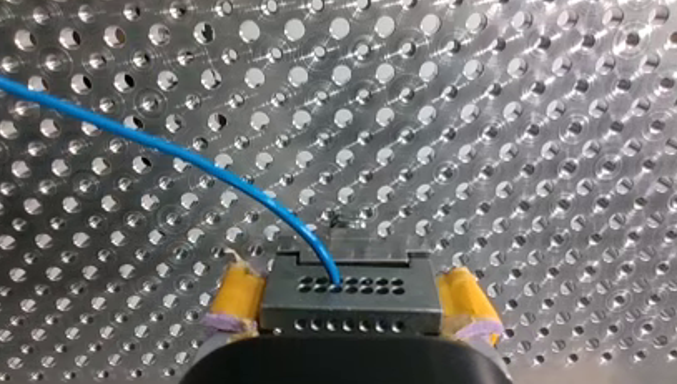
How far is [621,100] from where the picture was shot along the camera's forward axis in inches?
9.46

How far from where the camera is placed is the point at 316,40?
0.229 meters

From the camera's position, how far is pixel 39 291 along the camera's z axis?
280mm

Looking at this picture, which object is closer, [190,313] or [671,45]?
[671,45]

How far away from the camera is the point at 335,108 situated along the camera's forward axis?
24.1 centimetres

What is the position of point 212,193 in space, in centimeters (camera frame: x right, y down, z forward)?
(-6.5, 0.1, 25.7)

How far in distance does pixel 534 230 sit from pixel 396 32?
5.02 inches

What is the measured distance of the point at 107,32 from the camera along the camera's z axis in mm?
227

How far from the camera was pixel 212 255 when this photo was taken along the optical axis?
0.893 feet

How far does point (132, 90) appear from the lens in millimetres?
237

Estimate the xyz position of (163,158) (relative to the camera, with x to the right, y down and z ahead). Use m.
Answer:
(-0.086, -0.016, 0.249)

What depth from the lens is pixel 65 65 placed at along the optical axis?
23.2cm

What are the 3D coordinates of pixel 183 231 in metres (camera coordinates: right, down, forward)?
(-0.082, 0.021, 0.266)

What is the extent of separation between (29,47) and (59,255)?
108 mm

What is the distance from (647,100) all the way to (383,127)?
0.126 metres

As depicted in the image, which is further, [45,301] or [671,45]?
[45,301]

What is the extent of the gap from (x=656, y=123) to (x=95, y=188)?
0.280 metres

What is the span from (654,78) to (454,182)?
0.102 metres

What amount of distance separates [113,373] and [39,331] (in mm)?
49

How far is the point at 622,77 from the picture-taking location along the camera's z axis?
9.29 inches
